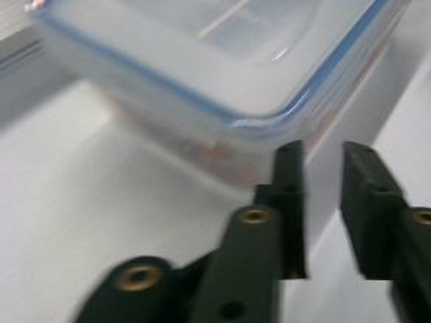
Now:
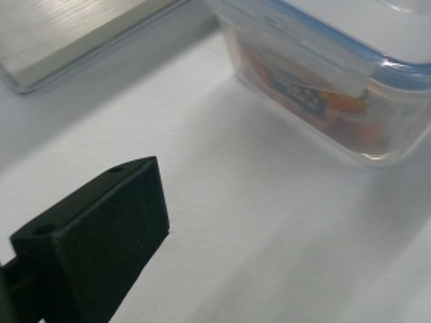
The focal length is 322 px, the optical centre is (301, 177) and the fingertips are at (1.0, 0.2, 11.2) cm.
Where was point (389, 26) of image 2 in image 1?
[238, 77]
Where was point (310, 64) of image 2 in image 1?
[167, 117]
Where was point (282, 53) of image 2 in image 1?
[142, 106]
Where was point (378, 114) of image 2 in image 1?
[243, 158]
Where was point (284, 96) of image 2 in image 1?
[162, 140]
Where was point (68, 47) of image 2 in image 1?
out of view
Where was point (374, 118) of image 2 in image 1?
[241, 161]
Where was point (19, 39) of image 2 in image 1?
out of view
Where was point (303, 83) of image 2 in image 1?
[171, 131]
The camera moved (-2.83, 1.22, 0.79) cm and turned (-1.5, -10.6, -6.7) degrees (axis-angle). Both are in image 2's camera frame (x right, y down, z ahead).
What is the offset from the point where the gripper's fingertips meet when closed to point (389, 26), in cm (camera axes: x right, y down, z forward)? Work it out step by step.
Same point in image 1: (238, 77)
Lens distortion: small
Corrected for the turn = (238, 77) rotated by (1.5, 10.6, 6.7) degrees = (310, 66)
Parallax in x = 310 - 389 = -79 px
Pixels from centre = 310 - 301 = 9 px
Depth = (focal length * move right - pixels from centre * move ahead) / parallax = (322 * (-2.83) - 9 * 0.79) / (-79) = (-911.26 - 7.11) / (-79) = -918.37 / (-79) = 11.6 cm
Right of the camera = (x - centre x) * depth / focal length = (389 - 301) * 11.6 / 322 = 3.2 cm
Down from the camera = (y - centre y) * depth / focal length = (26 - 177) * 11.6 / 322 = -5.4 cm
Offset = (right, down, depth) - fingertips = (3.2, -5.4, 11.6) - (1.0, 0.2, 11.2) = (2.2, -5.6, 0.4) cm
Would the fingertips close on that exact spot? no
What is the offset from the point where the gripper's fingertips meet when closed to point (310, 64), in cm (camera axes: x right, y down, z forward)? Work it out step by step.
Same point in image 1: (167, 117)
Lens distortion: small
Corrected for the turn = (167, 117) rotated by (1.5, 10.6, 6.7) degrees = (240, 101)
Parallax in x = 240 - 310 = -70 px
Pixels from centre = 240 - 301 = -61 px
Depth = (focal length * move right - pixels from centre * move ahead) / parallax = (322 * (-2.83) - (-61) * 0.79) / (-70) = (-911.26 - (-48.19)) / (-70) = -863.07 / (-70) = 12.3 cm
Right of the camera = (x - centre x) * depth / focal length = (310 - 301) * 12.3 / 322 = 0.3 cm
Down from the camera = (y - centre y) * depth / focal length = (64 - 177) * 12.3 / 322 = -4.3 cm
Offset = (right, down, depth) - fingertips = (0.3, -4.3, 12.3) - (1.0, 0.2, 11.2) = (-0.7, -4.5, 1.1) cm
Would the fingertips close on that exact spot? no
